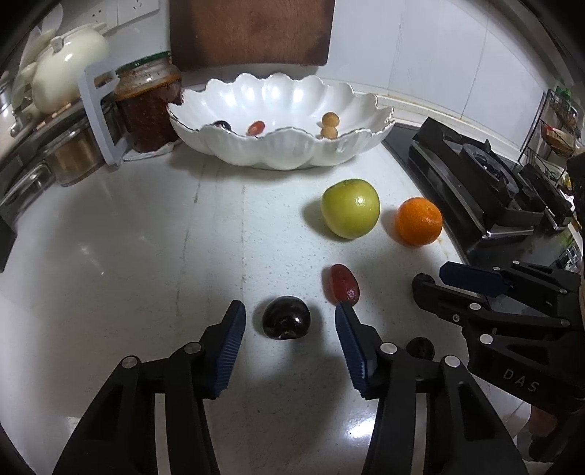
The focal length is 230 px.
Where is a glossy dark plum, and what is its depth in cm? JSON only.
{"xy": [286, 323], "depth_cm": 12.1}
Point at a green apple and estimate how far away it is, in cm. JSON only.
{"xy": [350, 208], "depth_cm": 15.4}
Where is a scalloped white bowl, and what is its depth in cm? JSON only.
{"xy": [288, 154], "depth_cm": 17.7}
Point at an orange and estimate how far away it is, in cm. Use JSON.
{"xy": [419, 221], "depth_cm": 16.4}
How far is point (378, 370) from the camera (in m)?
0.07
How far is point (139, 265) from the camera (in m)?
0.16
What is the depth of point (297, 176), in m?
0.23
